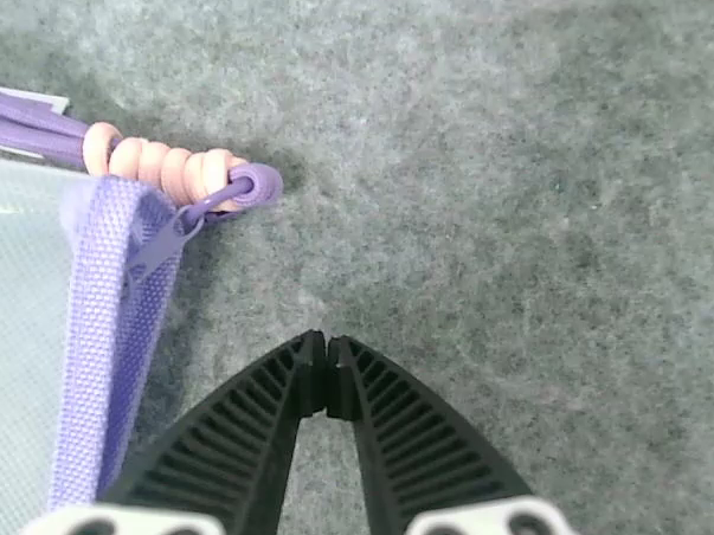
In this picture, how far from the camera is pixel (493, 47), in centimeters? 15 centimeters
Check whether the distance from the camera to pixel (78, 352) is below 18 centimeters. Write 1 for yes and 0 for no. 1
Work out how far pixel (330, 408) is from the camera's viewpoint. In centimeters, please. 12 centimeters
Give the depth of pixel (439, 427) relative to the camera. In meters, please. 0.09 meters
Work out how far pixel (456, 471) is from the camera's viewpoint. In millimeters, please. 84 millimeters
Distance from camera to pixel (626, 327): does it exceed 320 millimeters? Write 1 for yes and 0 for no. 0
